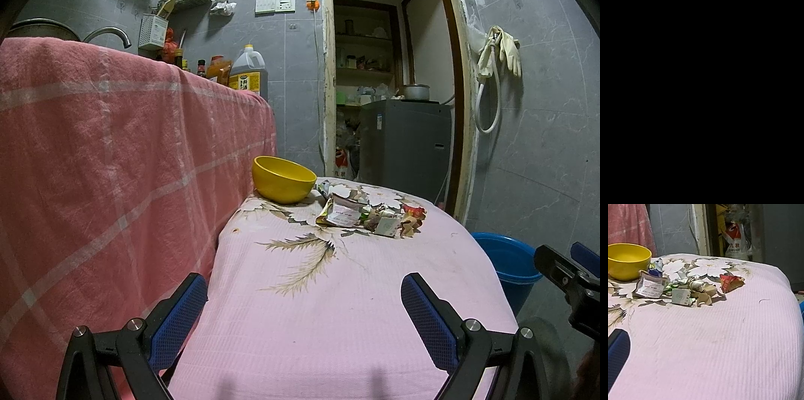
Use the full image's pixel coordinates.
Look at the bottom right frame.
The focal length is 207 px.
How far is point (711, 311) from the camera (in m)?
0.355
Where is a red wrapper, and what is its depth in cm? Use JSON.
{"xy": [731, 282], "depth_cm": 42.9}
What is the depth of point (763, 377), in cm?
21.2
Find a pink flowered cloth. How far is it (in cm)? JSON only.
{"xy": [693, 362], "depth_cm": 23.2}
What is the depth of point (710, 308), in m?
0.369
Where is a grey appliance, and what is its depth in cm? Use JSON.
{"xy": [788, 227], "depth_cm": 127.2}
